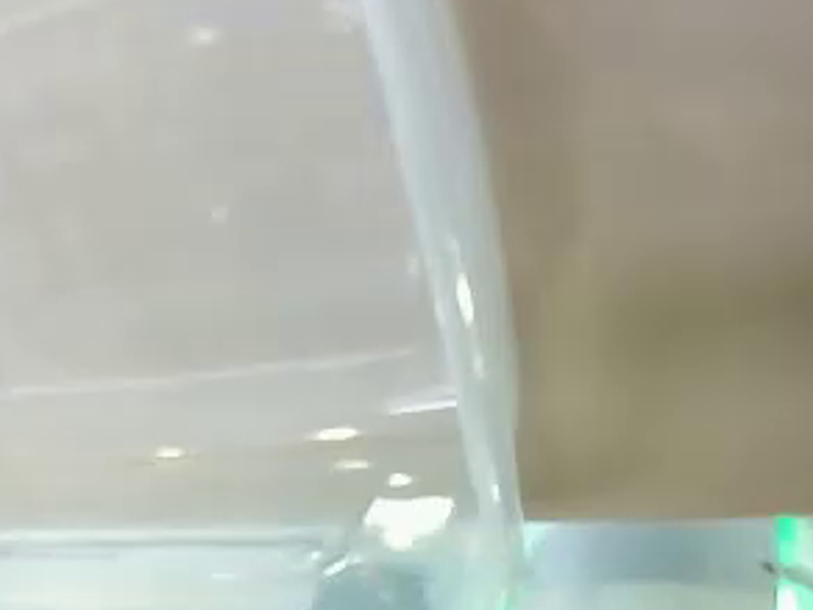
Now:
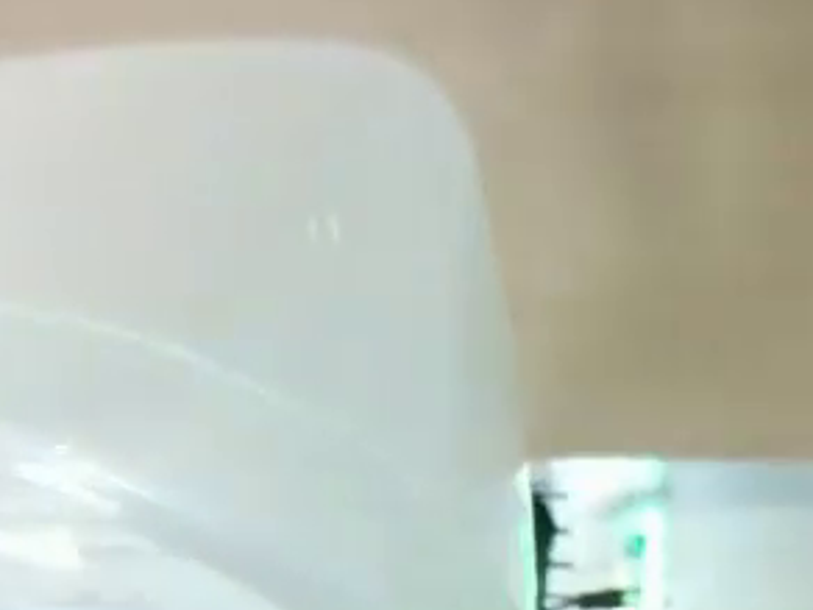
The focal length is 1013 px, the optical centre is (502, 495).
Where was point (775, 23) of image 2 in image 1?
hidden
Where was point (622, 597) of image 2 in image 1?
out of view
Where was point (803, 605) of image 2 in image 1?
out of view
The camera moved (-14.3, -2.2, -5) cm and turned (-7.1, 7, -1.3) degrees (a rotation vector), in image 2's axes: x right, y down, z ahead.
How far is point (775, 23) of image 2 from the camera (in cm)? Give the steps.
In image 1: hidden, so can't triangulate
Depth by eye ≈ 28.9 cm
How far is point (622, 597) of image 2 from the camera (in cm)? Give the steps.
In image 1: out of view, so can't triangulate
Depth by eye ≈ 59.6 cm
